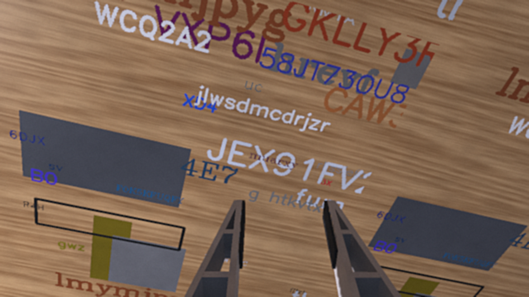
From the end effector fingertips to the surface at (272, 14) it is 16.8 cm.
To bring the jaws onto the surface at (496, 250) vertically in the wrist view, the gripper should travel 19.6 cm down.
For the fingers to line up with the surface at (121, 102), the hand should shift 12.6 cm left.
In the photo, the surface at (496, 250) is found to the right of the gripper.
